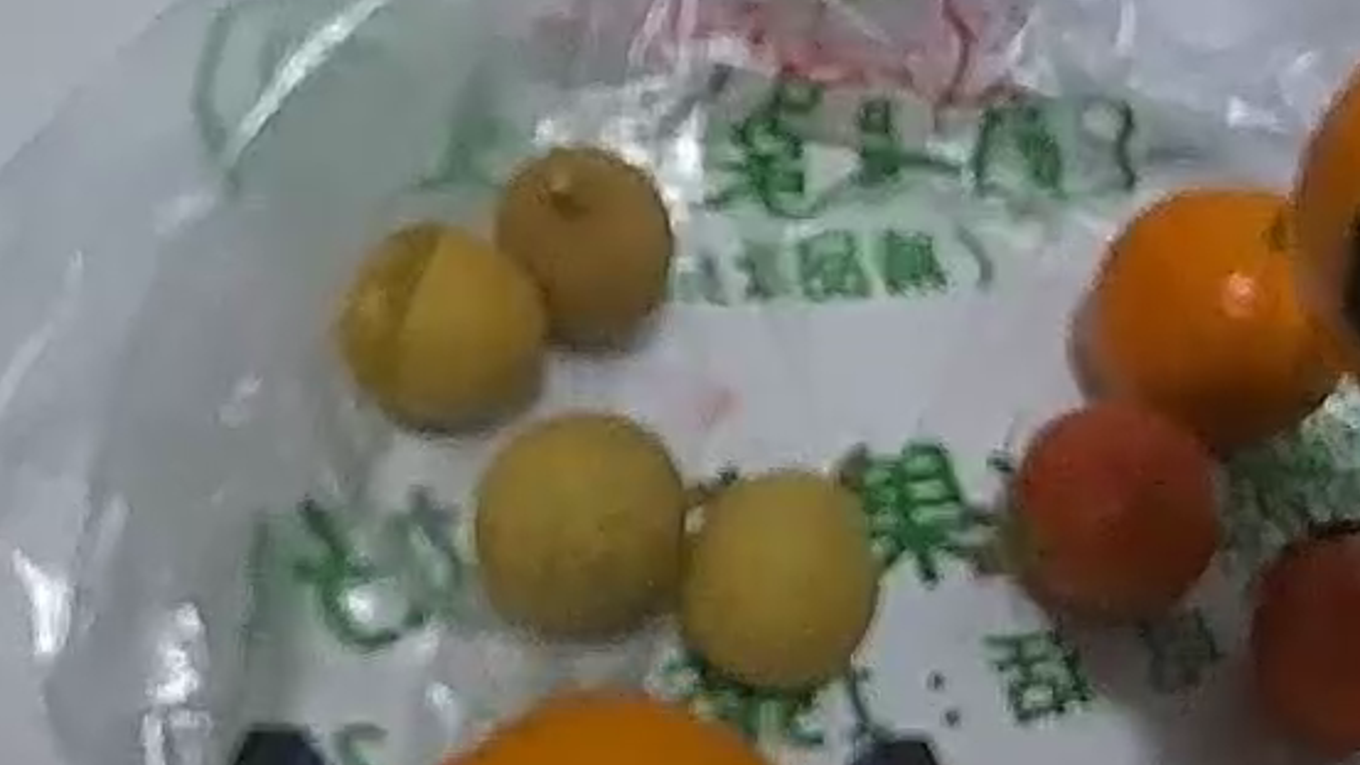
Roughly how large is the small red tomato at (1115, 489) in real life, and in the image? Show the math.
Physical size ≈ 2.7 cm
Endpoints: (1115, 399), (1115, 616)
Size in the image = 616 − 399 = 217 px
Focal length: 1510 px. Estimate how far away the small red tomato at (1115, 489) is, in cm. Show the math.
Distance from the camera = focal length × physical size / size in the image = 1510 × 2.7 / 217 = 18.8 cm
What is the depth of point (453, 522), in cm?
18.8
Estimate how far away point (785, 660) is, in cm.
16.7
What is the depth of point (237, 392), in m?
0.19
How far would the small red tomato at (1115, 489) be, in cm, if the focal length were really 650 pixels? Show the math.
Distance from the camera = focal length × physical size / size in the image = 650 × 2.7 / 217 = 8.1 cm
